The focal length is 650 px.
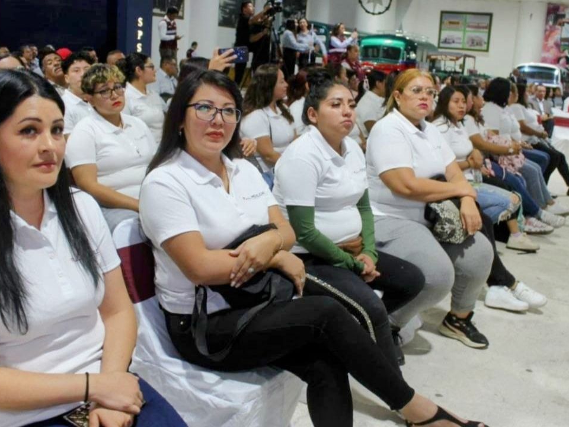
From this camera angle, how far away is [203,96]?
6.74 ft

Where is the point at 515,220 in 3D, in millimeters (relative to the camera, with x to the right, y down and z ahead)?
(1802, 58, 5029)

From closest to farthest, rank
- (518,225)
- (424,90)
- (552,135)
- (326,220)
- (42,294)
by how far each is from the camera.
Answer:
1. (42,294)
2. (326,220)
3. (424,90)
4. (518,225)
5. (552,135)

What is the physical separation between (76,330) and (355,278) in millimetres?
1199

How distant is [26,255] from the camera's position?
1.47 m

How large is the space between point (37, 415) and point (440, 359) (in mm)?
2171

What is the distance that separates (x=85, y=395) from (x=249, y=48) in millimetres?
7238

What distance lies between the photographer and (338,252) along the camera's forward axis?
8.27ft

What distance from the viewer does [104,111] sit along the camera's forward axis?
321 centimetres

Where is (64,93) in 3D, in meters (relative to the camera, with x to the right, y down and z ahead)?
(-1.41, -0.77, 4.24)

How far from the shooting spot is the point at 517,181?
18.0ft

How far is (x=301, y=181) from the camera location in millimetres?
2519

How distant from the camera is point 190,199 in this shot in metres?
1.95

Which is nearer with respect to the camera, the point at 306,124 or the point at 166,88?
the point at 306,124

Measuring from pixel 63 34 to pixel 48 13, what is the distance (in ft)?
1.05

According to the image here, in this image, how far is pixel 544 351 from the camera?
11.0ft

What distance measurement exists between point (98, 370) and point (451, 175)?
2279mm

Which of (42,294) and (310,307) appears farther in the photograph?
(310,307)

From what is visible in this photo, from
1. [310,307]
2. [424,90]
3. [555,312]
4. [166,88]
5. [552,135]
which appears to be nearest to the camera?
[310,307]

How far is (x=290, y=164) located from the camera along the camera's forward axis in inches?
101

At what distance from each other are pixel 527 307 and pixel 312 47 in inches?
286

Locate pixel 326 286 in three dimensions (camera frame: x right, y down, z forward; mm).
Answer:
(148, 256, 2297)

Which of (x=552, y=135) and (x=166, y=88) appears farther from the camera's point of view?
(x=552, y=135)
